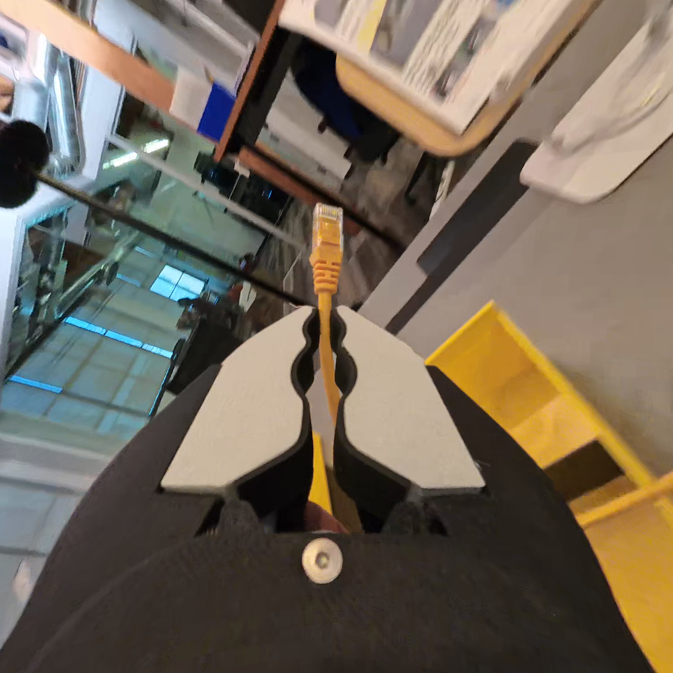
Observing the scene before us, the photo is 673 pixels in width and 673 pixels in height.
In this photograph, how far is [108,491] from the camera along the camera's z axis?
0.200 ft

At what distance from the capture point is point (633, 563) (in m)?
0.251

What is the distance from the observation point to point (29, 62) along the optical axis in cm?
211.6

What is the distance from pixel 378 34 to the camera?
0.391 metres

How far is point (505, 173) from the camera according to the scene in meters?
0.546

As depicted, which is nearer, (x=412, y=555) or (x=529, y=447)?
(x=412, y=555)

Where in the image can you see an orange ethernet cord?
(328, 372)

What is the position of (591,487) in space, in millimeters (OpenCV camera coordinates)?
(216, 128, 283)

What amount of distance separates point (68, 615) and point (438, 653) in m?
0.051

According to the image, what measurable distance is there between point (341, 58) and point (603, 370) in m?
0.477

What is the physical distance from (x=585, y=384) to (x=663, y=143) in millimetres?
273

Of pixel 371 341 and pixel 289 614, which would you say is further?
pixel 371 341

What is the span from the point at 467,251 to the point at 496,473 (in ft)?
1.784

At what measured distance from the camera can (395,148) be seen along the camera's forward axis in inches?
117.65

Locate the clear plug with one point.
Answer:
(327, 226)

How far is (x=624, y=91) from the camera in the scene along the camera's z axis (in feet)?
1.326

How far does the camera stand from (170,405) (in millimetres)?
80

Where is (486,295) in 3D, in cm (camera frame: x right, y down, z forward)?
(21.7, -6.0, 47.8)

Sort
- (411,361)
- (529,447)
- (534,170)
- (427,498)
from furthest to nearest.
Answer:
(534,170)
(529,447)
(411,361)
(427,498)
